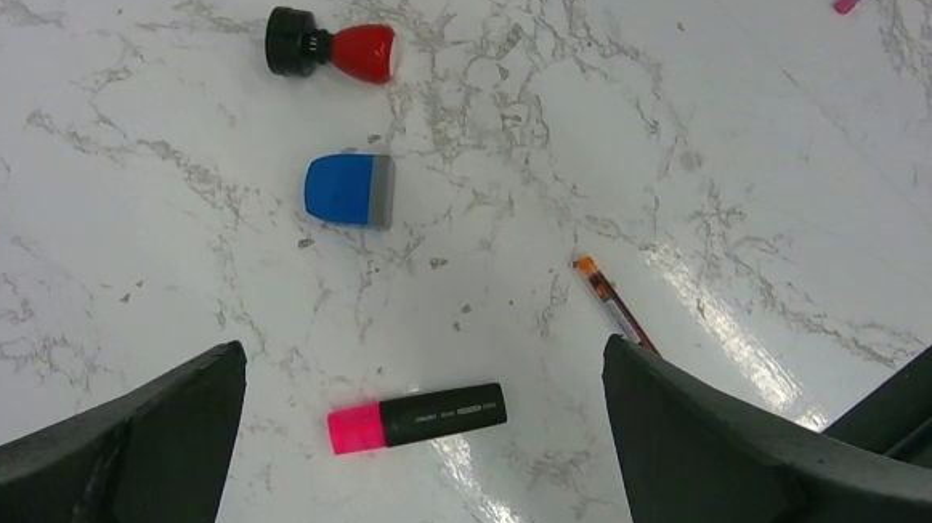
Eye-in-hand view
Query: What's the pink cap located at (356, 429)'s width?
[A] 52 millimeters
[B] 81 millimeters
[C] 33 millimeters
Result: C
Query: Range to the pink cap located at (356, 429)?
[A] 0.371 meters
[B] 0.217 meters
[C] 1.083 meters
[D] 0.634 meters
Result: A
